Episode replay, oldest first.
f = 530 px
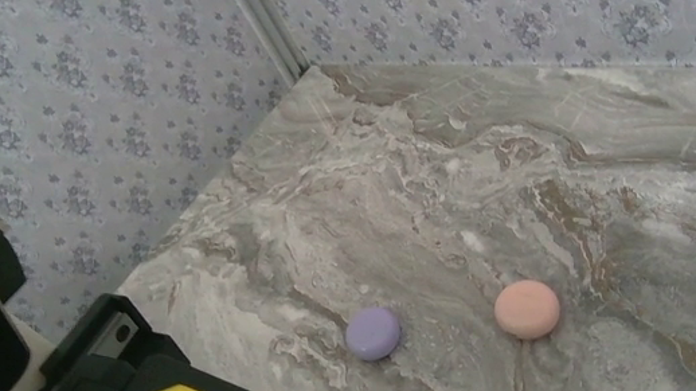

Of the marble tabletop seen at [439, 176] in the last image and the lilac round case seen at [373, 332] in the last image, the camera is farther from the marble tabletop.
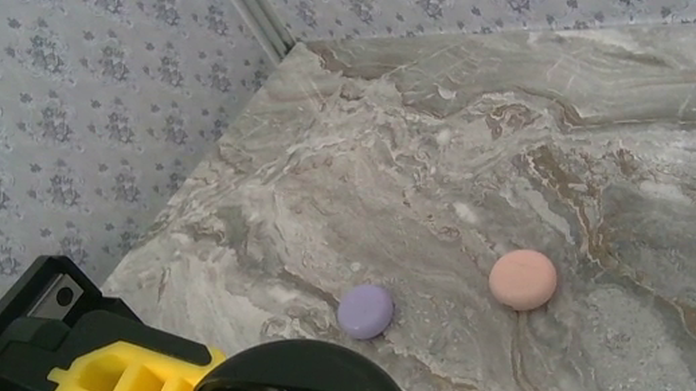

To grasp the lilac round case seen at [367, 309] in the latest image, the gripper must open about 5cm.
